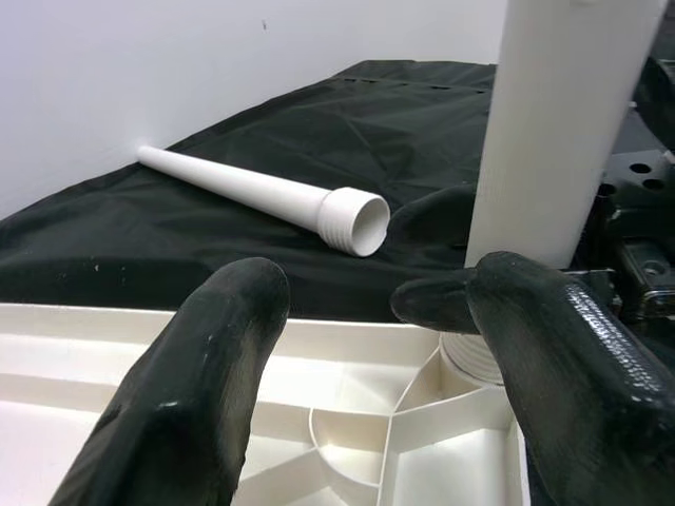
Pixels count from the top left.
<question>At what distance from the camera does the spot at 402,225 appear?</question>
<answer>20.0 cm</answer>
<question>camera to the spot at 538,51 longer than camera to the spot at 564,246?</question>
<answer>no</answer>
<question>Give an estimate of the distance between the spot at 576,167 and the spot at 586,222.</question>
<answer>3.9 cm</answer>
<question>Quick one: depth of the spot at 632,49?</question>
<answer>10.4 cm</answer>
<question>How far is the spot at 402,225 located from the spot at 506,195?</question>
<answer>7.1 cm</answer>
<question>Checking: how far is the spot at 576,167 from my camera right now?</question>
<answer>12.0 cm</answer>
